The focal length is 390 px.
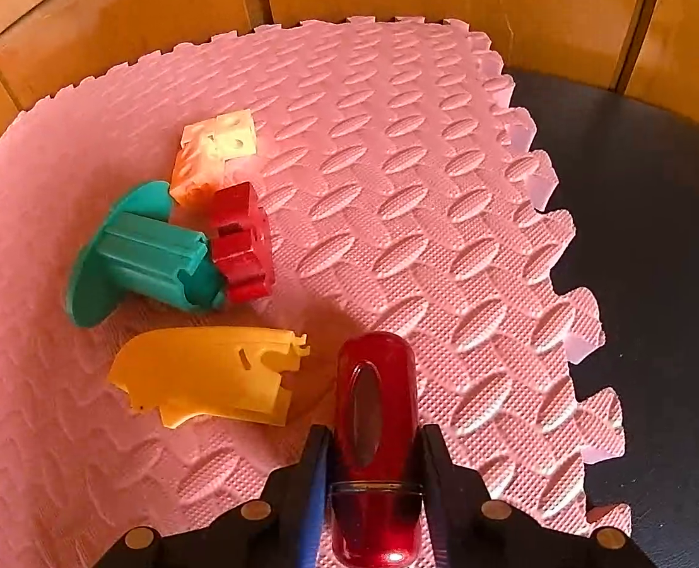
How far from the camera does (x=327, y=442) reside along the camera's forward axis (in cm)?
10.4

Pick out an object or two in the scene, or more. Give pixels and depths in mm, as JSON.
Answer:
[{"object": "red translucent capsule", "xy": [376, 442], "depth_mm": 101}, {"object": "pink foam mat", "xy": [412, 177], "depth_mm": 187}, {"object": "black padded table", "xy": [696, 272], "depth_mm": 156}, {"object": "red gear", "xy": [242, 240], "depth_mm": 133}]

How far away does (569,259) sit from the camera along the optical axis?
15.8 cm

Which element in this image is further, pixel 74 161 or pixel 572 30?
pixel 572 30

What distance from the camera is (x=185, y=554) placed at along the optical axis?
0.203 feet

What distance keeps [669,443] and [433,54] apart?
11.67 inches

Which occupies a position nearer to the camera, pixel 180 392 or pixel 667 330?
pixel 180 392

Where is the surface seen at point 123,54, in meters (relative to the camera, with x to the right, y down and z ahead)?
(-0.262, -0.274, 0.336)

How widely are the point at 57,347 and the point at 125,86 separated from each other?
0.273m

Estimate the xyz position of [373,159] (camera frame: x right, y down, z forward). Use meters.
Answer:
(0.012, -0.065, 0.195)

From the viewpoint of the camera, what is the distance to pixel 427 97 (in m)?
0.226

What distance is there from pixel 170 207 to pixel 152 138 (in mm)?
101

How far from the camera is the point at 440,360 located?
13.6 centimetres

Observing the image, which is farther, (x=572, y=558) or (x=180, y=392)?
(x=180, y=392)

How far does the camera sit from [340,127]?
8.36 inches

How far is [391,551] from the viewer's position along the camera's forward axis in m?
0.086

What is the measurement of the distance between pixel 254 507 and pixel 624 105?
0.404 m

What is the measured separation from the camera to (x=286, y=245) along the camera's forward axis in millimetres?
168
